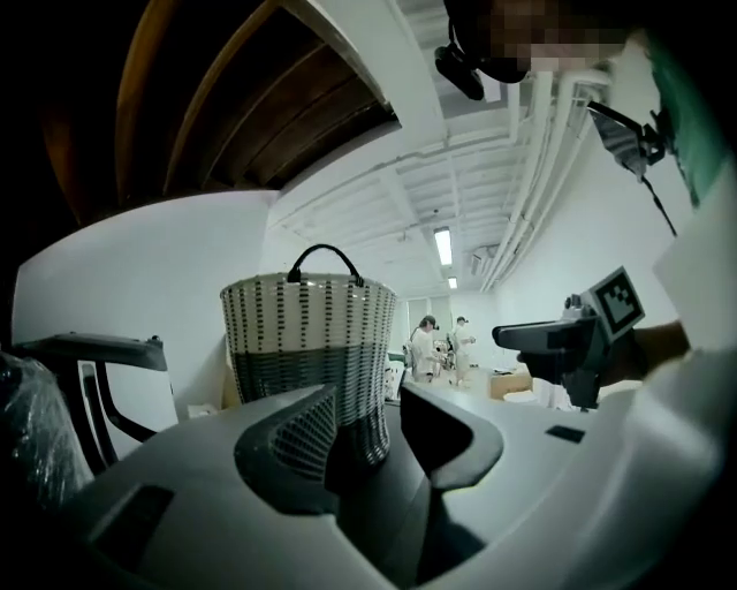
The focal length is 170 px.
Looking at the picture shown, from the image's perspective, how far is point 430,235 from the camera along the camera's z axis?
2389 mm

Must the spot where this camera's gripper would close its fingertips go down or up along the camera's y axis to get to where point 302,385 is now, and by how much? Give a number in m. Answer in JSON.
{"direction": "down", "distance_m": 0.094}

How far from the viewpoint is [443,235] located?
2.001 m

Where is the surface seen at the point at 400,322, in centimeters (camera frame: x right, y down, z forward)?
(93.9, 70.7, 515.6)

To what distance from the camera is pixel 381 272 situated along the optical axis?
13.851 ft

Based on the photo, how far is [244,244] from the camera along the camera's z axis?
1.233 m

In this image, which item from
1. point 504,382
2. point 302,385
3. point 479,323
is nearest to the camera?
point 302,385

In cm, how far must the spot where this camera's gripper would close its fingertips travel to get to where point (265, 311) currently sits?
24.9

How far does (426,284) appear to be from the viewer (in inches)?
182.58

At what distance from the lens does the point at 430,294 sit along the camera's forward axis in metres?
4.797

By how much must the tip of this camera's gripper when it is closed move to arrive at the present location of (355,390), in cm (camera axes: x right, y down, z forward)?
(-3.4, 12.3, 20.2)

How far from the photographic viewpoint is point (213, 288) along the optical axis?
985 mm

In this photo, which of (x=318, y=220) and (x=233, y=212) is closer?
(x=233, y=212)

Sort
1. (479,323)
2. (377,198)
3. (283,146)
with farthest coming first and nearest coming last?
(479,323)
(377,198)
(283,146)

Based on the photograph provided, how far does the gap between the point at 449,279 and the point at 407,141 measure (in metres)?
3.731

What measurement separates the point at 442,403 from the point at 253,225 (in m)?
1.770

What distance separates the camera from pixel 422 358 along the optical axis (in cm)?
227.5

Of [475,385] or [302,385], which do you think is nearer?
[302,385]

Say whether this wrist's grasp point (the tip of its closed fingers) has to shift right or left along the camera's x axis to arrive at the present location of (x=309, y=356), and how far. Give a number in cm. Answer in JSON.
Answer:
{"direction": "left", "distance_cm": 10.9}

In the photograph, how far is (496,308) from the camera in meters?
4.014

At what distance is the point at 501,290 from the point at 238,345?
529.7 centimetres

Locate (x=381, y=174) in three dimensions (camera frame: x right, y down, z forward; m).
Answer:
(0.107, -1.039, 1.274)

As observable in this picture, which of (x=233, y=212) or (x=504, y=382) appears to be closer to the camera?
(x=233, y=212)

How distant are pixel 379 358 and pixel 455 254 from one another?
10.578ft

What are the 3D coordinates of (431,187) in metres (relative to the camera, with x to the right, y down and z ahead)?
(0.685, -1.228, 1.665)

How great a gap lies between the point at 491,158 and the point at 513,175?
0.364 meters

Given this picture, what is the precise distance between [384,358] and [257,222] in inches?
64.00
